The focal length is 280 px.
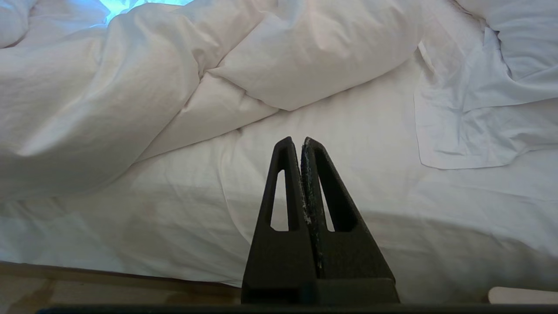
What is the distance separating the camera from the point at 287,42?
0.414 meters

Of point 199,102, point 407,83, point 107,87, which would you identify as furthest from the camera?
point 407,83

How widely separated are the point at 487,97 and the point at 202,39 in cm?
42.4

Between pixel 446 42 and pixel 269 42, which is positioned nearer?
pixel 269 42

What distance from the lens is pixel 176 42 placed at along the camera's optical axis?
38.3 centimetres

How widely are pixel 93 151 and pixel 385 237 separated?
0.387m

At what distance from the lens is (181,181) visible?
40.8 cm

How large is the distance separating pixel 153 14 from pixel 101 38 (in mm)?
76

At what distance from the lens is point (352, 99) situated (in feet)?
1.639

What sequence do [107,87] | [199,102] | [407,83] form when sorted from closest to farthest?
1. [107,87]
2. [199,102]
3. [407,83]

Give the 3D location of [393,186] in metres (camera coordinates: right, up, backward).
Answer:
(0.155, -0.038, -0.383)

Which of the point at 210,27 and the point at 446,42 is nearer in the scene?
the point at 210,27

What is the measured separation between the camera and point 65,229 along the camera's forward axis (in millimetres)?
480

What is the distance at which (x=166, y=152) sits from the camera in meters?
0.423

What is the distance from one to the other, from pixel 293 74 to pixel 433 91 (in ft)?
0.871

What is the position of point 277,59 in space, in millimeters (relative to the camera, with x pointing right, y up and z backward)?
(-4, 146, -417)

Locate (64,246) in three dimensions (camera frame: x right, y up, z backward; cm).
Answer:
(-39.3, -16.0, -51.4)

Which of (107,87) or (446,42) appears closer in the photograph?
(107,87)

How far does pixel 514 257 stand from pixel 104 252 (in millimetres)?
631

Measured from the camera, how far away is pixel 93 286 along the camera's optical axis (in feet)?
2.738

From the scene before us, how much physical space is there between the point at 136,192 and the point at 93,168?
0.075 m

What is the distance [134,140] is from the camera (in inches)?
14.32

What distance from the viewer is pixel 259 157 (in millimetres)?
421
